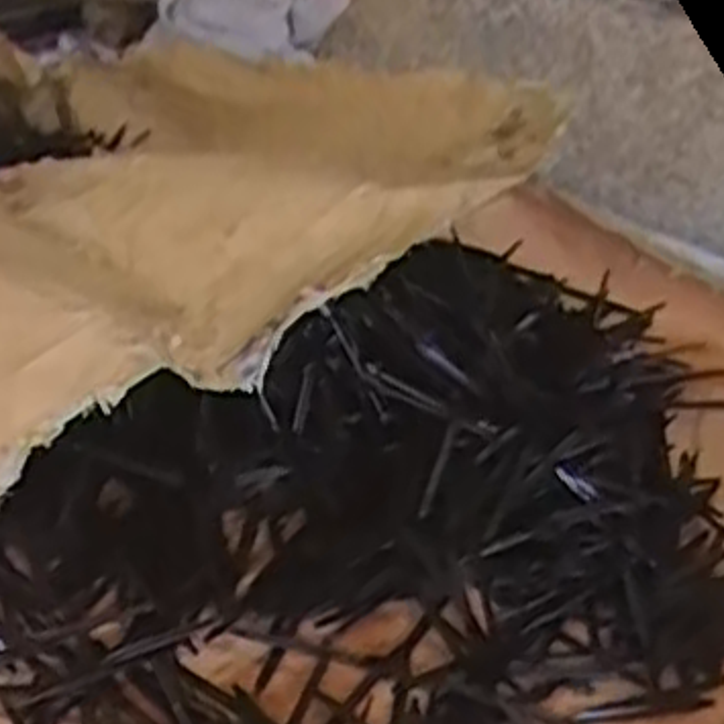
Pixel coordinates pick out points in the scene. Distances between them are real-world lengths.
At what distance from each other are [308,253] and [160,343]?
11.7cm

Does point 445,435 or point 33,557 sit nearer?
point 33,557

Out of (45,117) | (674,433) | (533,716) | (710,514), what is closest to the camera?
(533,716)

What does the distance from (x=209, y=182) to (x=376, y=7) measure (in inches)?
22.13

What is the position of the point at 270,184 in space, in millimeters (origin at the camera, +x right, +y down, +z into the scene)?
(-59, -113, 779)

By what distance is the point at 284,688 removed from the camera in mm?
627

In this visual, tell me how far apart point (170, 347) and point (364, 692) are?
0.722 feet

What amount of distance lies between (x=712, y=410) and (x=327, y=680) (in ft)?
1.376

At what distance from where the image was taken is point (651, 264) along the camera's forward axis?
3.269 feet

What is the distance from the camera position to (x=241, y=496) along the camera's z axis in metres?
0.749

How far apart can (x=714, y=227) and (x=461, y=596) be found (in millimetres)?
572

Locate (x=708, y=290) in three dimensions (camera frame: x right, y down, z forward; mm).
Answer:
(269, -54, 970)

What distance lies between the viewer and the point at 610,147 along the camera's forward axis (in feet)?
3.842

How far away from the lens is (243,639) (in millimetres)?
657

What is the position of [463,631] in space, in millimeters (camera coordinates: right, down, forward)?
(58, 154, 687)

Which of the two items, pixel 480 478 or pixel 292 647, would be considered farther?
pixel 480 478

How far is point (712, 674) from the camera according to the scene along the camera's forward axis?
2.235 feet

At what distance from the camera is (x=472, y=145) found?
0.841 metres

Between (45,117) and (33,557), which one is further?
(45,117)

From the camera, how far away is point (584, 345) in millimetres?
856

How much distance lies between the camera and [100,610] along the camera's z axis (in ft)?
2.133

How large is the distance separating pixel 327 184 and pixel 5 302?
225 millimetres

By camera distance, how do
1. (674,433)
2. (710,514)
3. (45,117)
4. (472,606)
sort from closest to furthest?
(472,606), (710,514), (674,433), (45,117)
